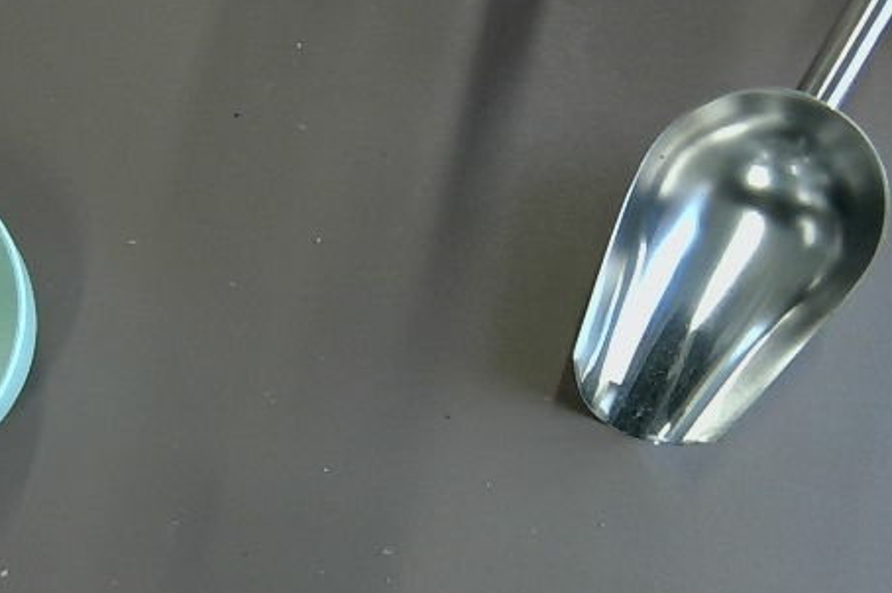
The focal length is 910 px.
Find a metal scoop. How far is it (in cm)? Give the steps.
Pixel: (753, 216)
Opposite edges: (702, 106), (874, 250)
Span in the image = sqrt((874 - 702)^2 + (250 - 106)^2) = 224 px
Physical span: about 9.0 cm
Depth = focal length * physical span / span in the image = 910 * 9.0 / 224 = 36.6 cm
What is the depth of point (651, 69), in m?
0.391
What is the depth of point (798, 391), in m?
0.377
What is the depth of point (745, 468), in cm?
37.5
